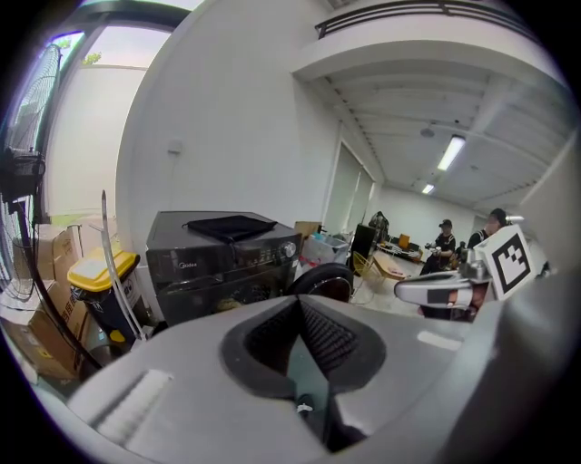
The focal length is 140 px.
(1) Tell me how far into the scene the machine at (225, 257) sits, measured from the camera.
Solution: It's 377 mm away.
(2) Quick one: point (242, 191) or point (255, 295), which is farther out from the camera?
Solution: Looks like point (242, 191).
(3) So how far is point (244, 258) from point (188, 168)?
Solution: Best guess: 831 mm.
(4) Which has the lower depth value, point (353, 155) or point (244, 258)?
Solution: Point (244, 258), it seems.
(5) Who's farther from the camera here, point (387, 296) or point (188, 168)?
Solution: Point (387, 296), I'd say.
